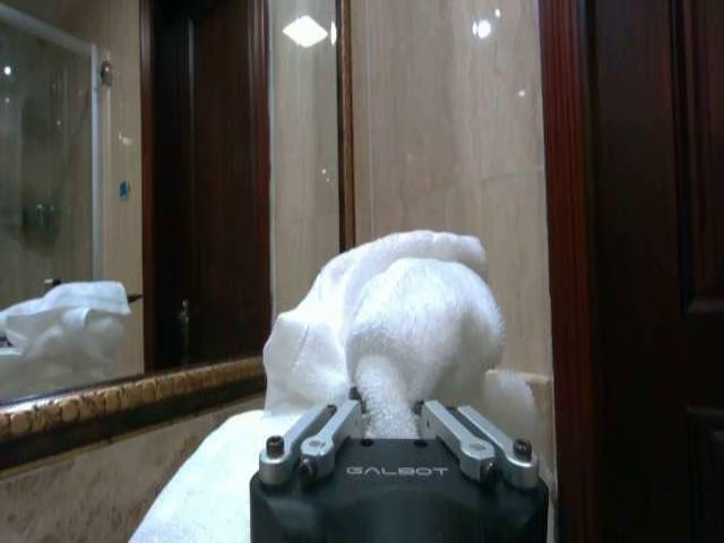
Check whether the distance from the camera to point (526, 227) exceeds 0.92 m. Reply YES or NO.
NO

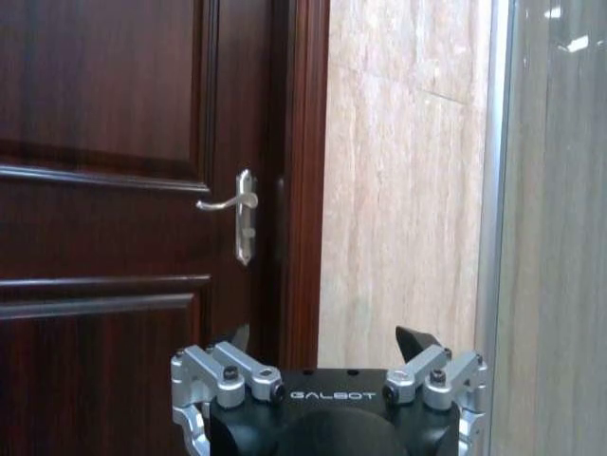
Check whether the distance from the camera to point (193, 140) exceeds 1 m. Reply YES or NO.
NO

